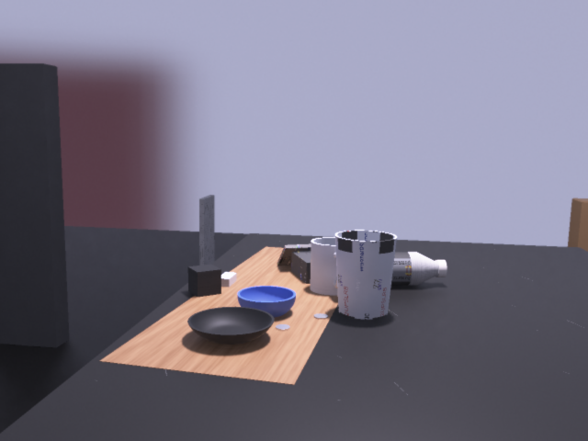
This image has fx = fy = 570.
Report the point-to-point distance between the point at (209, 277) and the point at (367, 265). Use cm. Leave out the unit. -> 25.5
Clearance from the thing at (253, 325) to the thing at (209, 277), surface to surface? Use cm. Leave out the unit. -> 12.8
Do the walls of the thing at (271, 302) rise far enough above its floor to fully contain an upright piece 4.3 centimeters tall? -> No
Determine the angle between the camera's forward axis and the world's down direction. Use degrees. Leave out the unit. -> 81
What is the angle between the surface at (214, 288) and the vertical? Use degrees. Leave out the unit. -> 0
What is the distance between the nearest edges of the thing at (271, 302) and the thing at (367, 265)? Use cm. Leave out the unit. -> 6.0
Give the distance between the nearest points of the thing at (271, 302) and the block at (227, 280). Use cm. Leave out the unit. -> 10.1
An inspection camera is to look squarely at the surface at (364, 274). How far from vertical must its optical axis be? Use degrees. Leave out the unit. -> 86
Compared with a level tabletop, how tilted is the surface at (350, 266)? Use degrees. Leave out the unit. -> 86
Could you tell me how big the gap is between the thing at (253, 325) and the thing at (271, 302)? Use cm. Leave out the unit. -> 1.5
